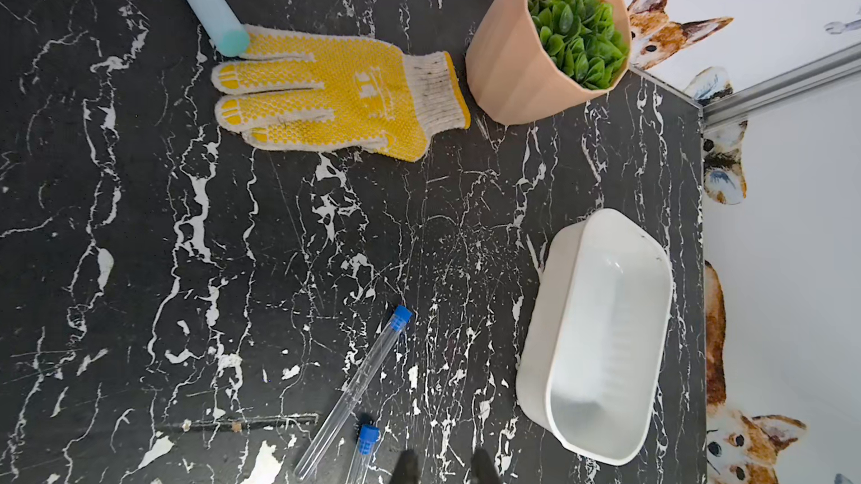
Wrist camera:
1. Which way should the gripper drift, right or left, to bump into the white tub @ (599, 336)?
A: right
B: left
A
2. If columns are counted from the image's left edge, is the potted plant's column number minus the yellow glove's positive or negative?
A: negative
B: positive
B
